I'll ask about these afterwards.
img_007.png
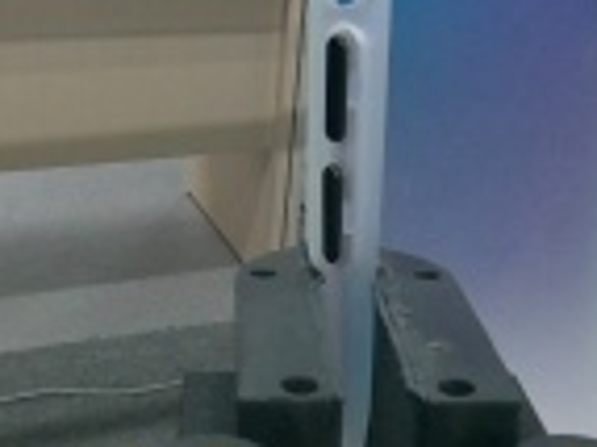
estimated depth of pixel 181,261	2.0 m.
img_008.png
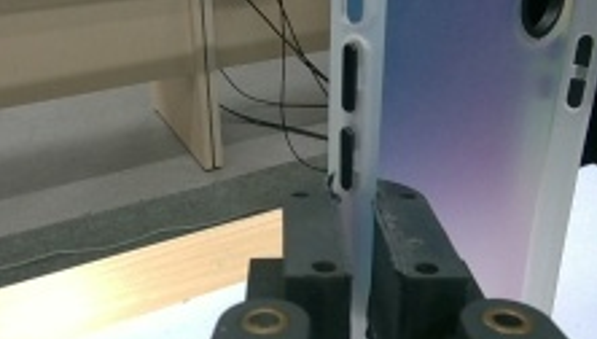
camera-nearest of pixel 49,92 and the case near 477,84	The case near 477,84.
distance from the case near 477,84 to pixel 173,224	1.6 m.
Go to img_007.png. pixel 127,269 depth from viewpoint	2.0 m.
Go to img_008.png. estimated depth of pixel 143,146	2.0 m.
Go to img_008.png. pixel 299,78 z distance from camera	2.2 m.
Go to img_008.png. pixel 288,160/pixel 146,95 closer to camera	Pixel 288,160.
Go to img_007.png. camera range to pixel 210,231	2.2 m.
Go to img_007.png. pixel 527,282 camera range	0.2 m.
